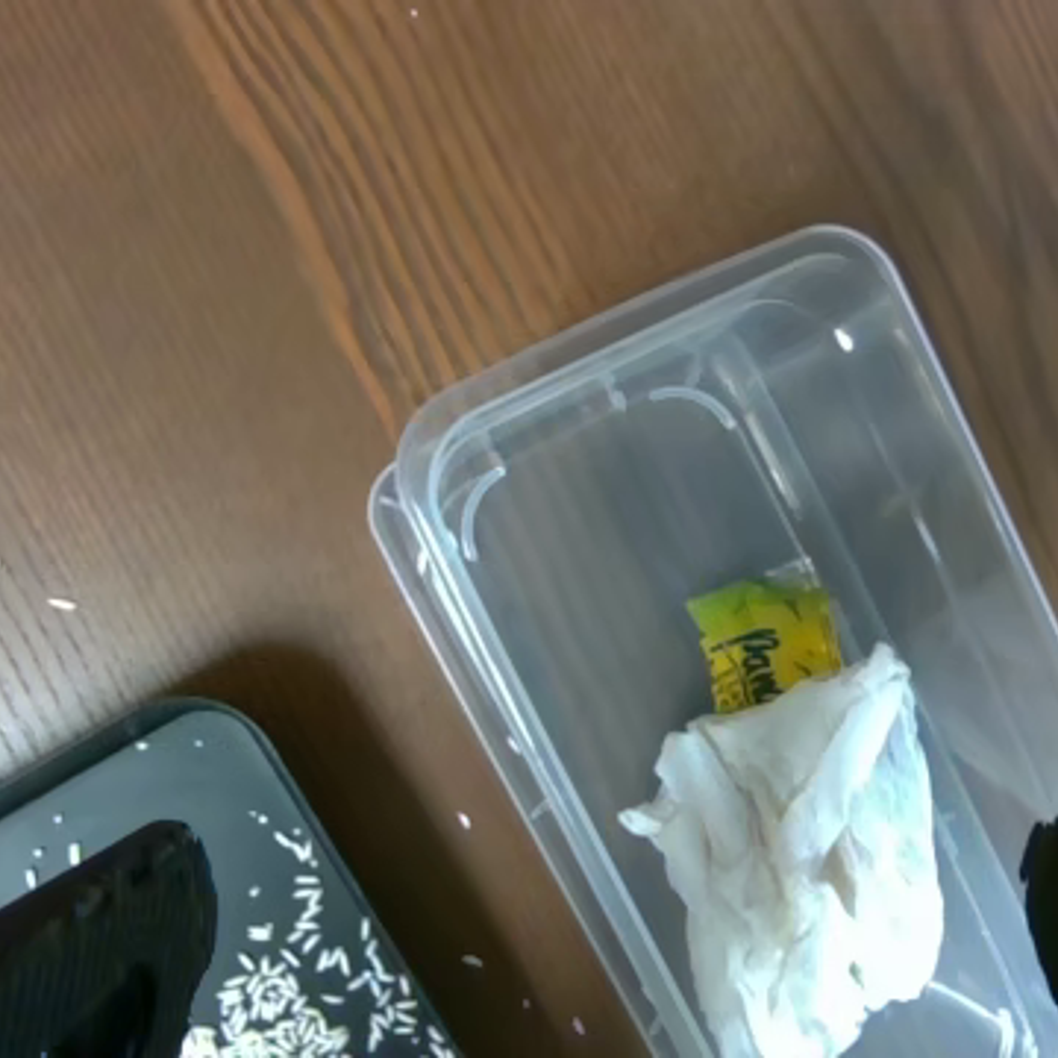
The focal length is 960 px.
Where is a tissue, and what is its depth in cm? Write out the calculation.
Location: (786, 821)
Endpoints: (689, 918), (929, 821)
Span in the image = √((929 - 689)² + (918 - 821)²) = 259 px
Actual span ≈ 8.6 cm
Depth = focal length × actual span / span in the image = 960 × 8.6 / 259 = 31.9 cm
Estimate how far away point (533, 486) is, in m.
0.318
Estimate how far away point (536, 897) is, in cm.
31.5
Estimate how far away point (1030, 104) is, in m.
0.382
